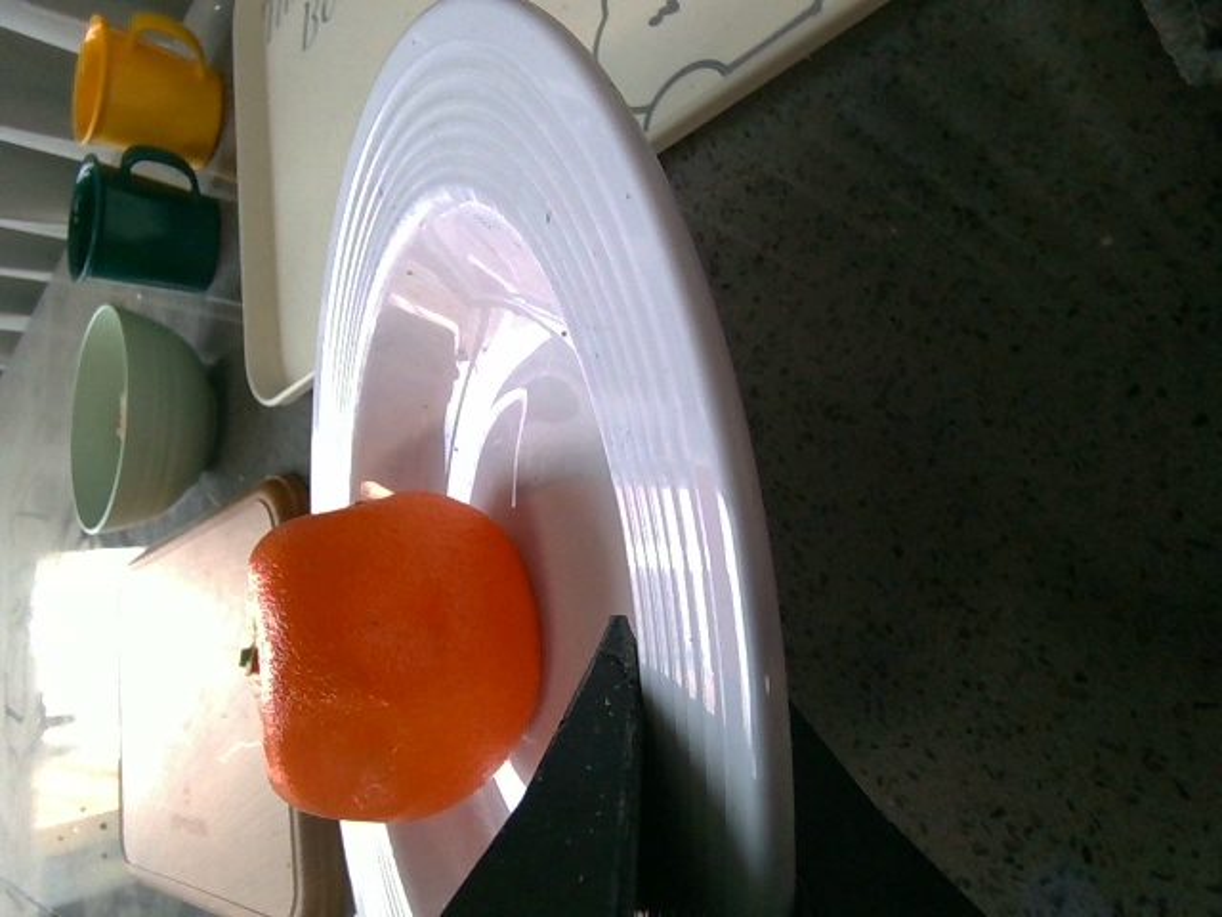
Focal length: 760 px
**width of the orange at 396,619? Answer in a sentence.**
My estimate is 5.5 cm.

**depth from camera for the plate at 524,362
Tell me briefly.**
Approximately 16.3 cm.

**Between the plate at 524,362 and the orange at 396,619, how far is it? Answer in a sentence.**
My estimate is 5.9 cm.

